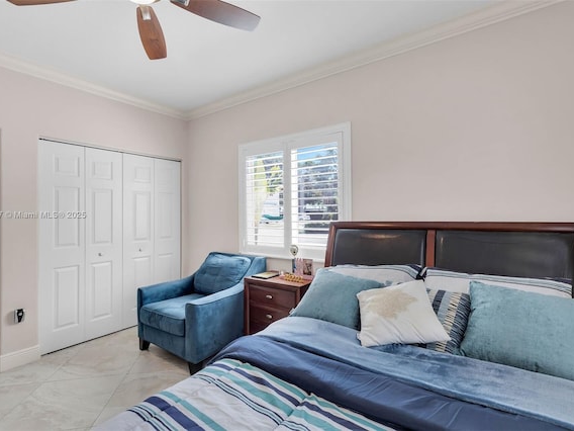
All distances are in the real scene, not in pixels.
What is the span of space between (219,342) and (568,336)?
2.33 m

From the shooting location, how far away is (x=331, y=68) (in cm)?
279

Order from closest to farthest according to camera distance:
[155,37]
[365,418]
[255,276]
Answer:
1. [365,418]
2. [155,37]
3. [255,276]

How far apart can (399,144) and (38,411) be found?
10.6ft

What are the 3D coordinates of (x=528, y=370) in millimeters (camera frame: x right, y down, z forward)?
(997, 642, 1298)

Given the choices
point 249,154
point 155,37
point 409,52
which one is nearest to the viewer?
point 155,37

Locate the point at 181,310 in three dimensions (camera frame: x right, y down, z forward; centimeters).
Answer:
(-95, 85, 273)

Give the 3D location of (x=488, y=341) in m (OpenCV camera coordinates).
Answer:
(0.91, 0.57, 1.42)

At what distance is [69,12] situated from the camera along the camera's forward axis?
2.02 meters

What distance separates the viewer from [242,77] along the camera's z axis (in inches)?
120

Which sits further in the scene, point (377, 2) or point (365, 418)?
point (377, 2)

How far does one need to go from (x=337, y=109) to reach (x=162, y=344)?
264 cm

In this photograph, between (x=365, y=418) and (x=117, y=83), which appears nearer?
(x=365, y=418)

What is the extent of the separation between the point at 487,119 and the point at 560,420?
5.97 feet

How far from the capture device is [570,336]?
1331 millimetres

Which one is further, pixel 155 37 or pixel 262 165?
pixel 262 165

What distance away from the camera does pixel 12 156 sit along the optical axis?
262cm

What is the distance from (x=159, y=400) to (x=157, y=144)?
3.29 m

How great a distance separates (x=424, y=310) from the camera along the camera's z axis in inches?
62.9

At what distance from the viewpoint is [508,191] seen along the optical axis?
2.07 metres

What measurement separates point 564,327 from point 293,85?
8.88ft

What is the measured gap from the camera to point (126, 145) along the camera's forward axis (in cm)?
345

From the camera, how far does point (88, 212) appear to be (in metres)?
3.16
